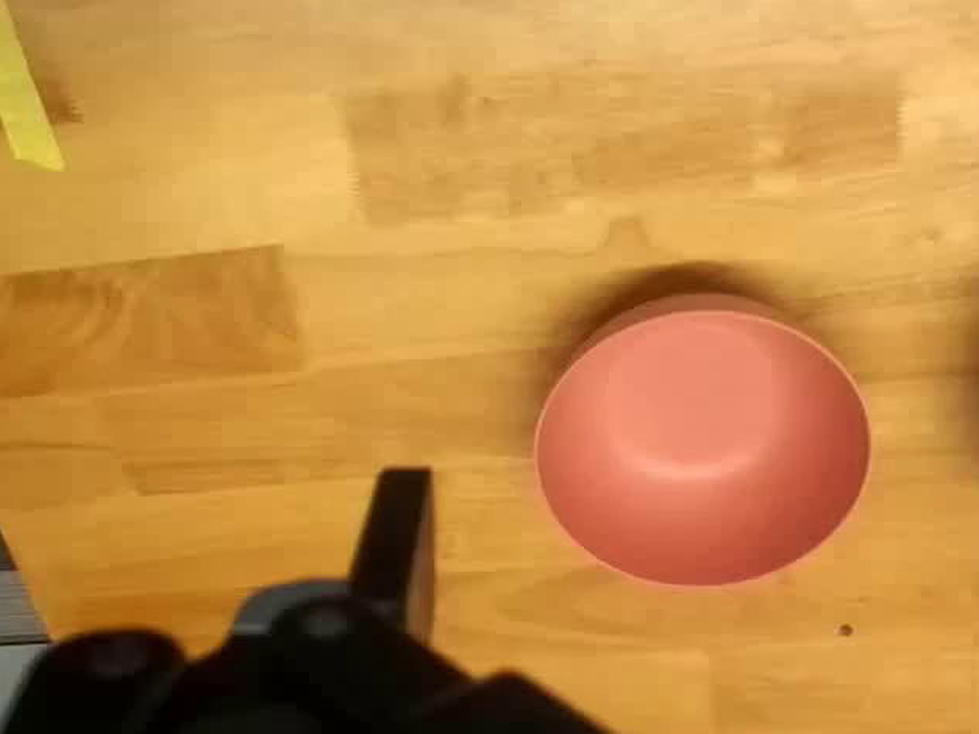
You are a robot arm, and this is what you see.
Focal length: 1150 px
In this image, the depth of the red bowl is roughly 646 mm.
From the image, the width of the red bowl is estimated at 172 mm.
